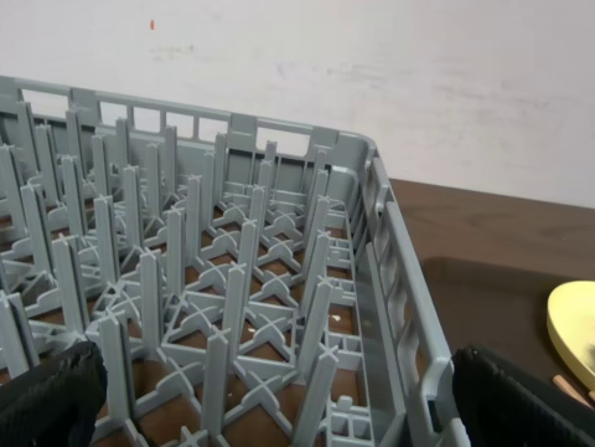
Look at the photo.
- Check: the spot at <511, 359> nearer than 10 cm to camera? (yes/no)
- no
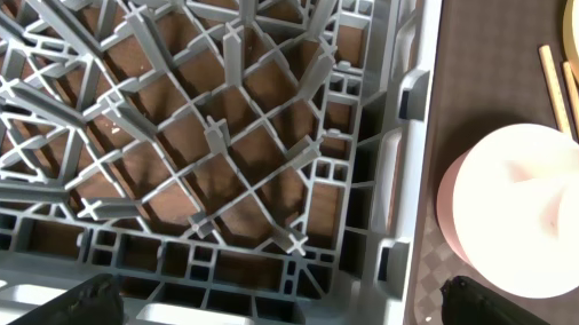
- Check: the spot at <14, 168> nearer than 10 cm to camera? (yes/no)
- no
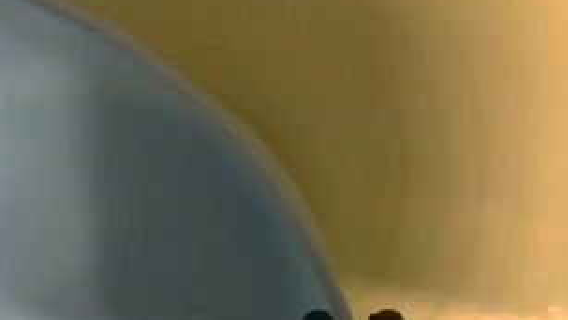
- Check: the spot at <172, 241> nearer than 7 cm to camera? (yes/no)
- no
